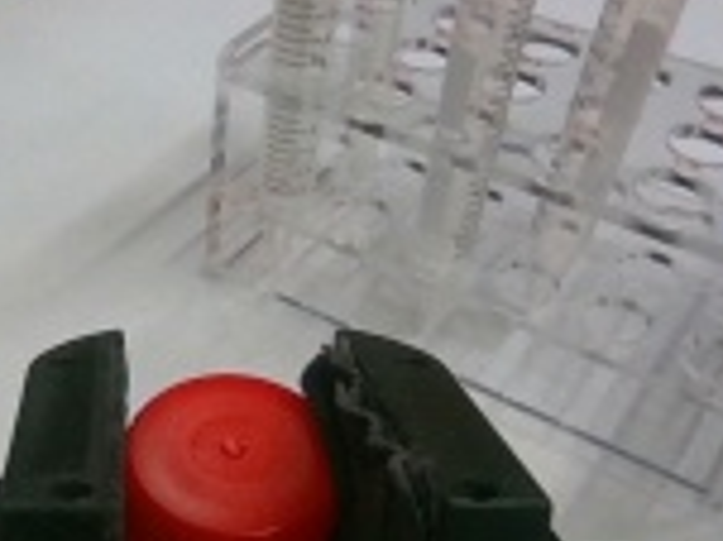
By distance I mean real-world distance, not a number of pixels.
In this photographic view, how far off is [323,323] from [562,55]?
0.10 m

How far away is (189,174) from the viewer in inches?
14.10

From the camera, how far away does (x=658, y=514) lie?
0.27m

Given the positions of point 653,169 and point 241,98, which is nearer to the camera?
point 653,169

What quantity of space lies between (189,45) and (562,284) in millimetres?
221

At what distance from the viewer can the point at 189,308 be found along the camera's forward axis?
306mm

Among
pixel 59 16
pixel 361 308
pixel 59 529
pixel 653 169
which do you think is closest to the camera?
pixel 59 529

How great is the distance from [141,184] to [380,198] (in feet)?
0.33

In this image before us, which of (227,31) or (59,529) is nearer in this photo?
(59,529)

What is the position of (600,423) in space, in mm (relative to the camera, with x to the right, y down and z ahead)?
(60, 41, 289)

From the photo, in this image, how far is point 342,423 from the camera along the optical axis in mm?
86

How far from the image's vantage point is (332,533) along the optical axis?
8.6 cm

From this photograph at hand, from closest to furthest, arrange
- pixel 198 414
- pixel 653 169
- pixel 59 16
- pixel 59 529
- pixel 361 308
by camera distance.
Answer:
pixel 59 529 → pixel 198 414 → pixel 653 169 → pixel 361 308 → pixel 59 16

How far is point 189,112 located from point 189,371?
137 millimetres

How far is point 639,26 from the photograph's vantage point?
25.9 centimetres

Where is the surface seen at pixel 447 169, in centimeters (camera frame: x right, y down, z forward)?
(1.9, -2.3, 26.4)

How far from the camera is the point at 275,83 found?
272 mm

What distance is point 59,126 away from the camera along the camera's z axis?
1.223ft

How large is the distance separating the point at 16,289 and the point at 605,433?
16.9cm

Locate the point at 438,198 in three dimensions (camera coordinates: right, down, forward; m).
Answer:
(0.017, -0.017, 0.271)

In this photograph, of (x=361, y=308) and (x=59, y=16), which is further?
(x=59, y=16)

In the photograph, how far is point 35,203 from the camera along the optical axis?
1.101 feet

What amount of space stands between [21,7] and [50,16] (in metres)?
0.02
